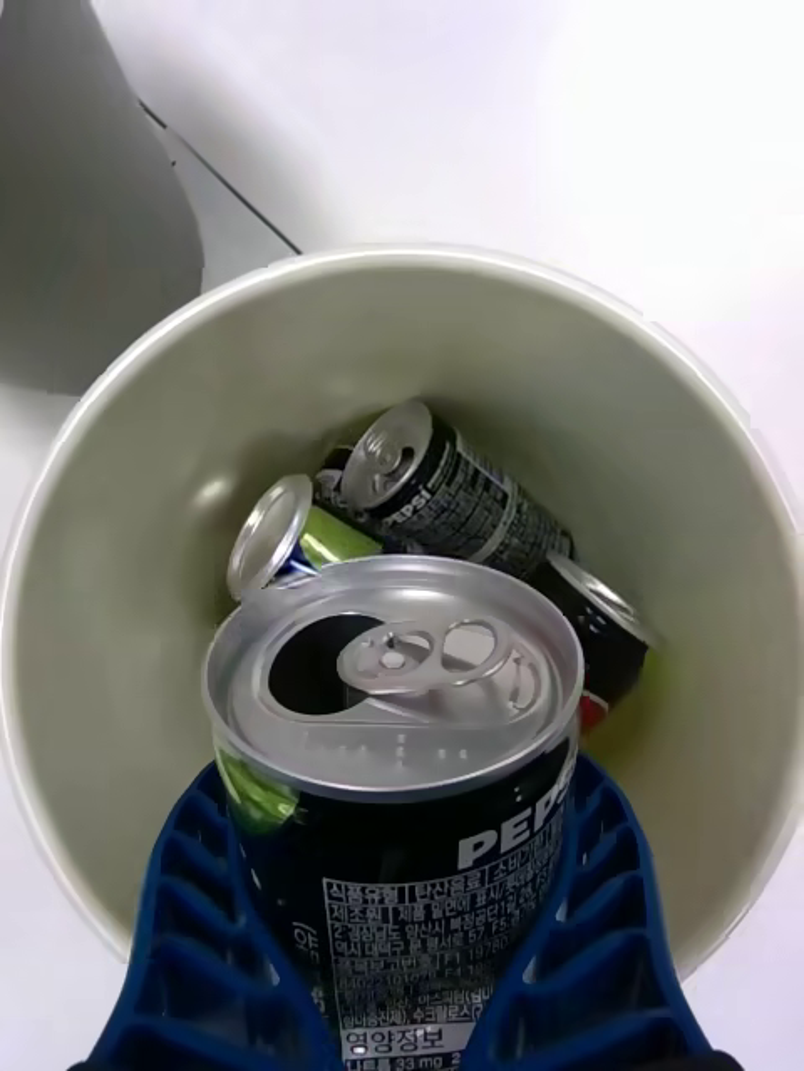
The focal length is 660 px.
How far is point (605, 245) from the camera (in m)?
0.38
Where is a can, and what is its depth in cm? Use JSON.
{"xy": [409, 471], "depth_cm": 25.1}
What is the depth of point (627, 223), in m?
0.38
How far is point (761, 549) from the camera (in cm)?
17.9
